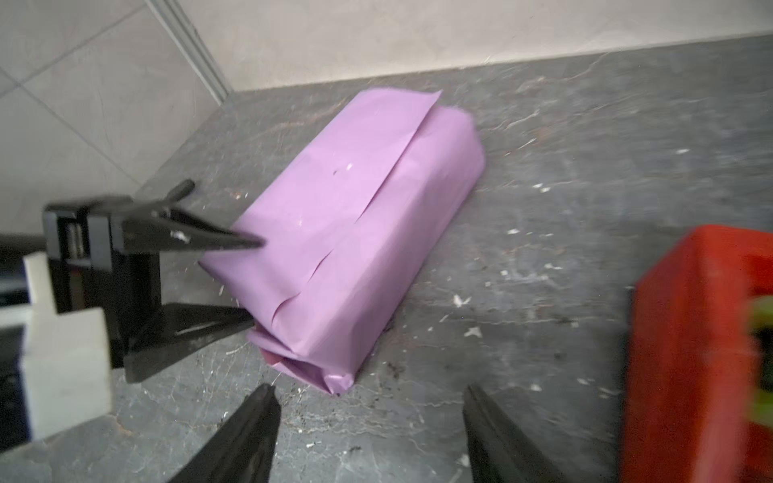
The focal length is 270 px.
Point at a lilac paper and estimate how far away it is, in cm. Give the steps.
Pixel: (355, 212)
Endpoints: (260, 348), (416, 92)
Span in pixels = sqrt((416 - 260)^2 + (348 - 92)^2) = 300 px
Real span ≈ 22.1 cm
Depth = focal length * real span / span in pixels = 270 * 22.1 / 300 = 19.9 cm
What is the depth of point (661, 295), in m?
0.146
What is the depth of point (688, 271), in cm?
12.9
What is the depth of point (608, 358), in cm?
16.8
